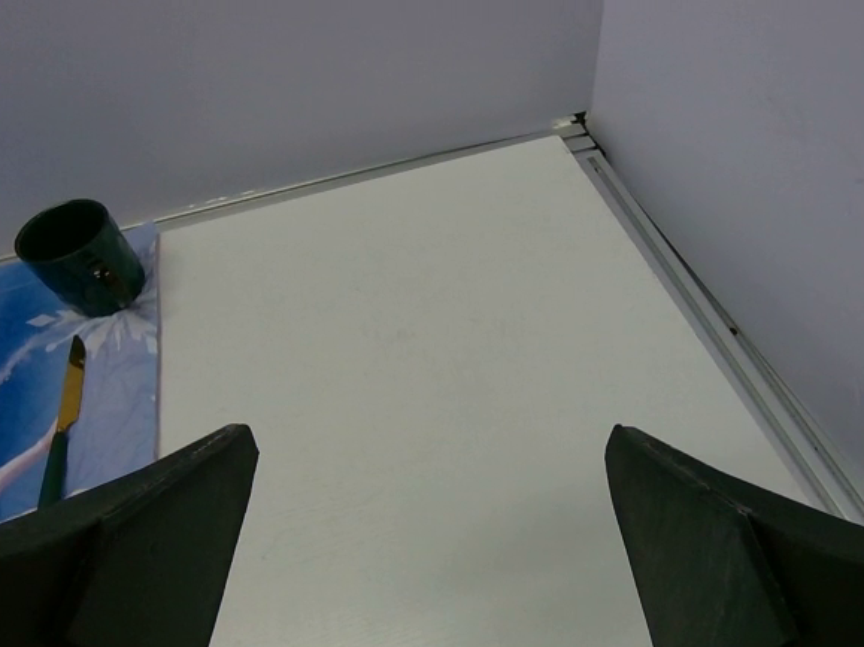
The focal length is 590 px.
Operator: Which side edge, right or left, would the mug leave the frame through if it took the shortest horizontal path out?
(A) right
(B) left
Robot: B
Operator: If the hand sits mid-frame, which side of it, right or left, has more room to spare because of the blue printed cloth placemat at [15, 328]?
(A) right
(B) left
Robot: A
